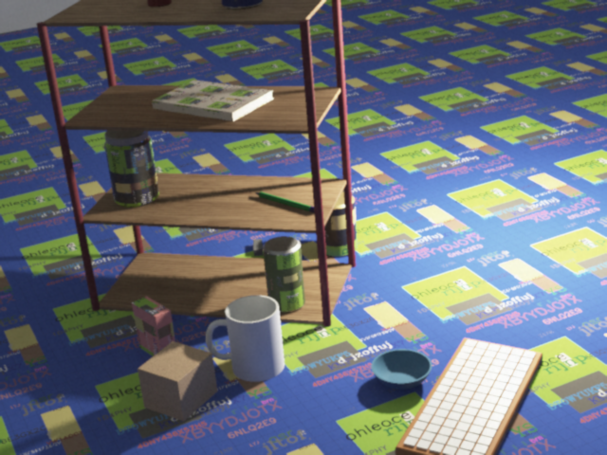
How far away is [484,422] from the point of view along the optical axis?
4.730ft

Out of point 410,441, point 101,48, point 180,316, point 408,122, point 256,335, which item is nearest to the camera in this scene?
point 410,441

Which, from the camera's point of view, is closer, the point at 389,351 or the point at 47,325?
the point at 389,351

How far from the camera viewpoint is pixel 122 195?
1.787 meters

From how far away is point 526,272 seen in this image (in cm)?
185.1

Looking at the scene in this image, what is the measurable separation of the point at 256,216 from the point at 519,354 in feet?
1.620

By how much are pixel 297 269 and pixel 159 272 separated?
334 millimetres

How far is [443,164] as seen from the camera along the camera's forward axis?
91.67 inches

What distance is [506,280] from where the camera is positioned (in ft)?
6.010

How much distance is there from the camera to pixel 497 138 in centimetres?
244.4

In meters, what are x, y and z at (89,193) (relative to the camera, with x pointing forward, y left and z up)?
(2.331, 0.493, 0.078)

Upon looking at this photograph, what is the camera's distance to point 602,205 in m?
2.076

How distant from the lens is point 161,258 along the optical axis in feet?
6.560

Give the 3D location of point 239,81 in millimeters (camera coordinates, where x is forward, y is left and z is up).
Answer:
(3006, 190, 436)

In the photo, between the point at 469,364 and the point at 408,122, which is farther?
the point at 408,122

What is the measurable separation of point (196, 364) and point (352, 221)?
481 millimetres

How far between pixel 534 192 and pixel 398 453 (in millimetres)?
911

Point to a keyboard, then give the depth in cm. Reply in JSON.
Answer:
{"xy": [471, 401], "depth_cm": 148.8}

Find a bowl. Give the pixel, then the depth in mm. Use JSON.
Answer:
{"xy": [401, 368], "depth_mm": 1597}
